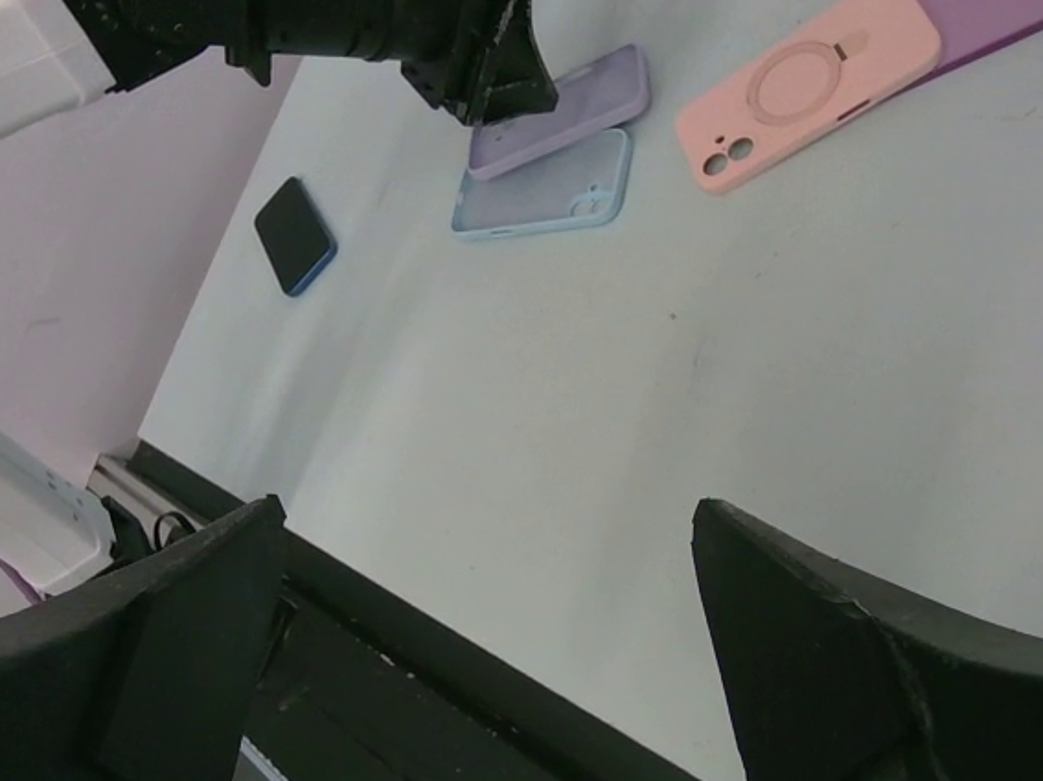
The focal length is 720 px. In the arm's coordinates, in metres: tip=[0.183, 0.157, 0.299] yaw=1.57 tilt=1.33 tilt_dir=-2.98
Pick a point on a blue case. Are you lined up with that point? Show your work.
Blue case: pixel (573, 188)
Where the gripper would land if it went straight down: (810, 632)
Error right in the image: about -0.112 m
Error up in the image: about 0.331 m
Image right, in the arm's axes = (cos(yaw), sin(yaw)) = (cos(1.57), sin(1.57)) = (0.001, 1.000)
Image up, in the arm's axes = (-sin(yaw), cos(yaw)) = (-1.000, 0.001)
Move = error right * image right + error up * image up = -0.112 * (0.001, 1.000) + 0.331 * (-1.000, 0.001) = (-0.331, -0.112) m
Target = tip + move = (0.183, 0.157) + (-0.331, -0.112) = (-0.148, 0.045) m
Length of the move = sqrt((-0.331)^2 + (-0.112)^2) = 0.349 m
Lined up (within 0.02 m)? 0.349 >= 0.02, so no
